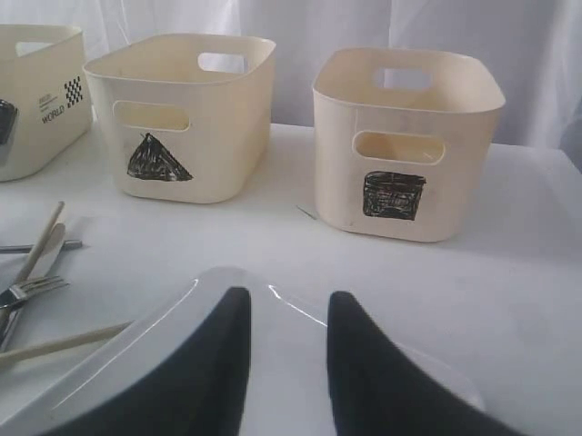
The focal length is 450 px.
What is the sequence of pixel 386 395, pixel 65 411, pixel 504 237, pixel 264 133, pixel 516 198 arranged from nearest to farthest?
pixel 386 395
pixel 65 411
pixel 504 237
pixel 516 198
pixel 264 133

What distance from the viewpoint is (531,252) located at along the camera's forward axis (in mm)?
414

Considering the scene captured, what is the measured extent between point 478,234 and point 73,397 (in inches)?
14.45

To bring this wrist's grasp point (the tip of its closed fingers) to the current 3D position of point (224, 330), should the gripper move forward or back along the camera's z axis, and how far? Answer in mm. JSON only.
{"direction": "back", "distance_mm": 28}

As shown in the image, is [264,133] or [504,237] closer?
[504,237]

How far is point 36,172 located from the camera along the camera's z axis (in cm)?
55.8

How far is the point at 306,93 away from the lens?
0.692 meters

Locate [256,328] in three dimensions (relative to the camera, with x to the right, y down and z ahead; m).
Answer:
(-0.025, 0.094, 0.335)

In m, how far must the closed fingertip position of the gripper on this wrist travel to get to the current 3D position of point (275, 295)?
0.247

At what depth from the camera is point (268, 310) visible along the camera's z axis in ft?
1.154

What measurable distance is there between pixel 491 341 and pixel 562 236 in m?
0.174

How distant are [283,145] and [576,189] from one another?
360 millimetres

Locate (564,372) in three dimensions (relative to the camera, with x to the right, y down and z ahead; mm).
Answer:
(183, 114, 302)

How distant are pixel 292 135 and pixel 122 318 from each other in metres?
0.388

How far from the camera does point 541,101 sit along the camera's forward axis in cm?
61.8

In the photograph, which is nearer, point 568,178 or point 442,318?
point 442,318

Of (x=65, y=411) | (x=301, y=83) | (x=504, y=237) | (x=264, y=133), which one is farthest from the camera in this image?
(x=301, y=83)

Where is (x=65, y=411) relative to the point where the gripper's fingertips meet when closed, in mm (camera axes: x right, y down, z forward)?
(-137, 96, 157)

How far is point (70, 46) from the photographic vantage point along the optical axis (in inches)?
22.69

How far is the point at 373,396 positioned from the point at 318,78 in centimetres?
38.4

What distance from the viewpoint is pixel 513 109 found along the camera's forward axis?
0.634 metres

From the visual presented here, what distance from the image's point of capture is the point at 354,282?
0.379 meters

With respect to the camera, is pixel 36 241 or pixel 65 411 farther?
pixel 36 241

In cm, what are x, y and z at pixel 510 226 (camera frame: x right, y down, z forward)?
(22.0, 2.5, 45.1)

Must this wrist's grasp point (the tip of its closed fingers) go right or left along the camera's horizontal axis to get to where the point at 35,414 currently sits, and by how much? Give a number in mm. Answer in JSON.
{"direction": "left", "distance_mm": 153}

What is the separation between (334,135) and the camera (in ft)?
1.261

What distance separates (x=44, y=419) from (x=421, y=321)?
0.854 ft
